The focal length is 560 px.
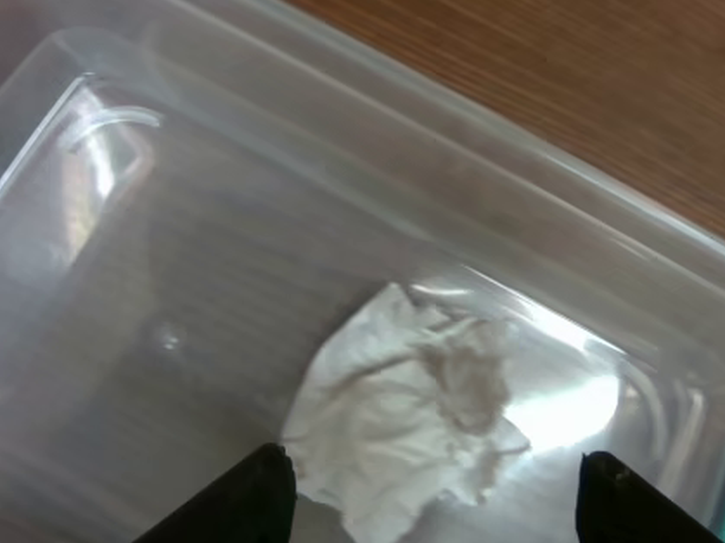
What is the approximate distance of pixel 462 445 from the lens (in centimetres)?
18.3

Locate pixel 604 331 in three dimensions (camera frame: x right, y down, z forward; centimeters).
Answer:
(10.1, 2.5, 22.3)

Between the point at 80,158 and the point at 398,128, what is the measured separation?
148 mm

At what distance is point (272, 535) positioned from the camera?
0.290ft

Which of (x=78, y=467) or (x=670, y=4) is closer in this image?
(x=78, y=467)

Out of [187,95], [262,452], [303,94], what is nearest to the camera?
[262,452]

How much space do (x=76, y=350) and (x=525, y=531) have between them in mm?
188

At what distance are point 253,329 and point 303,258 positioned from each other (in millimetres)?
34

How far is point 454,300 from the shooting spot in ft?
0.752

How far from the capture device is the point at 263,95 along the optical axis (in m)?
0.207

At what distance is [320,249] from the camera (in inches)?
9.24

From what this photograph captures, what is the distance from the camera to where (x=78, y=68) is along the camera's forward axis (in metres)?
0.241

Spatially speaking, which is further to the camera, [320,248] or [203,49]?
[320,248]

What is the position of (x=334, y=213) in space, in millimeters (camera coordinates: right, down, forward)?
(-11, -24, 237)

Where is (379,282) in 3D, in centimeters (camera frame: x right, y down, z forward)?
(0.8, 0.5, 23.2)

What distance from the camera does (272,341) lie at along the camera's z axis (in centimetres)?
23.0

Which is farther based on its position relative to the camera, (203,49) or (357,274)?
(357,274)

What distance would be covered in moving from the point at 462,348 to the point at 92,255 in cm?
15.0

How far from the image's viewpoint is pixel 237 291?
233mm

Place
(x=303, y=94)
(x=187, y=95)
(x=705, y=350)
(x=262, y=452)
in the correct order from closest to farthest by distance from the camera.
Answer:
(x=262, y=452)
(x=303, y=94)
(x=705, y=350)
(x=187, y=95)

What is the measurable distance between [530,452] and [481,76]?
16.4 centimetres

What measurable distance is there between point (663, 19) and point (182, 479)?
11.44 inches

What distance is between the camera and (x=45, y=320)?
0.233m
